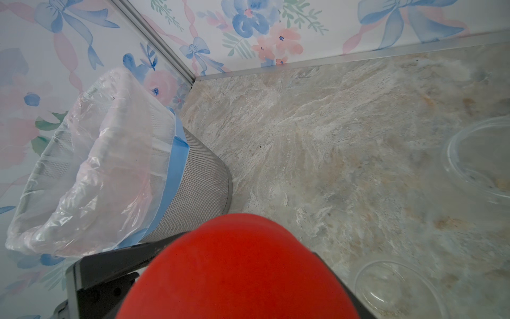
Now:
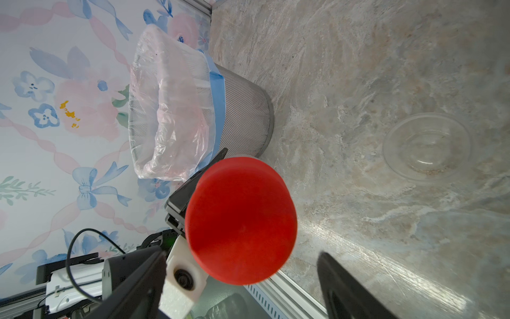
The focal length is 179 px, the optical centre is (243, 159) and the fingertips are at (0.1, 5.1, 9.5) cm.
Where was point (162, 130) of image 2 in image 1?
[78, 192]
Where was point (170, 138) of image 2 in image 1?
[85, 204]
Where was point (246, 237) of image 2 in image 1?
out of view
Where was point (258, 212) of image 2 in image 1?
out of view
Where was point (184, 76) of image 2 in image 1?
[141, 131]
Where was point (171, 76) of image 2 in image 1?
[123, 128]
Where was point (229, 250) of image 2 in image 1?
out of view
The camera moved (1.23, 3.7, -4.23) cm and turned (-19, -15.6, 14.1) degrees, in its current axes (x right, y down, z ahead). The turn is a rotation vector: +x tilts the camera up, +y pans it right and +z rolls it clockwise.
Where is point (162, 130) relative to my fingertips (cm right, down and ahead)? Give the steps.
Match in image 1: (78, 192)
Lens distortion: small, but non-square pixels can throw off triangulation
Depth ≈ 26.4 cm
Right of the camera ≈ -11.9 cm
Down from the camera ≈ -4.0 cm
Offset = (right, down, depth) - fingertips = (-11.9, -4.0, 26.4) - (0.1, 5.1, 9.5) = (-12.0, -9.1, 16.9) cm
Would closing now pinch that exact spot? no
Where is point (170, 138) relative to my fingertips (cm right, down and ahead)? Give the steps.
Match in image 1: (85, 204)
Lens distortion: small, but non-square pixels can throw off triangulation
Depth ≈ 27.3 cm
Right of the camera = (x - centre x) × depth / focal length = (170 - 243) × 27.3 / 179 = -11.1 cm
Down from the camera = (y - centre y) × depth / focal length = (138 - 159) × 27.3 / 179 = -3.2 cm
Offset = (right, down, depth) - fingertips = (-11.1, -3.2, 27.3) - (0.1, 5.1, 9.5) = (-11.2, -8.3, 17.8) cm
Would closing now pinch that exact spot? no
